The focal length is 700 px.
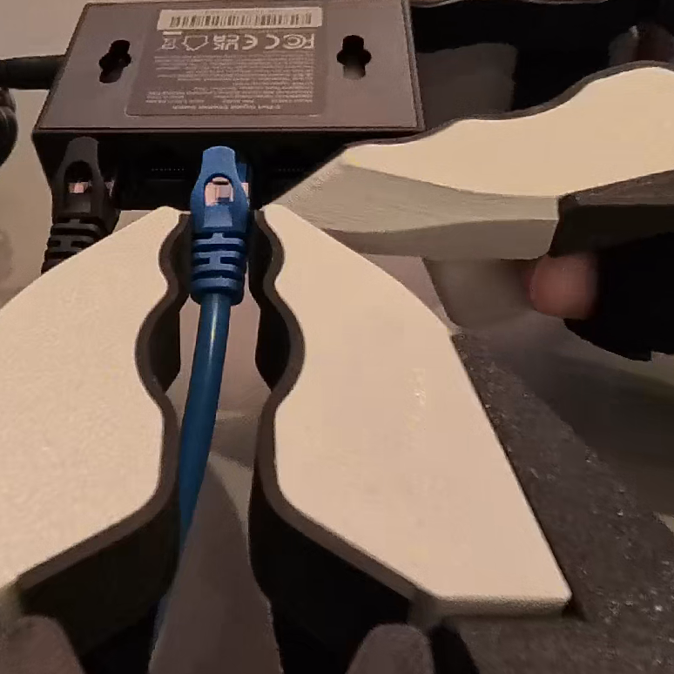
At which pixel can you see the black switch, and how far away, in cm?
(237, 70), 14.8 cm

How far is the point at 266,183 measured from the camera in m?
0.152

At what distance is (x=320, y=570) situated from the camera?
7.2 centimetres

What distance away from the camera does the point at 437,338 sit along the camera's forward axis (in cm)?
9.9

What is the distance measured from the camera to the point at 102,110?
5.50 inches

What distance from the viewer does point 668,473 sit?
0.228 metres

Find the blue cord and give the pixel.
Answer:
(216,238)
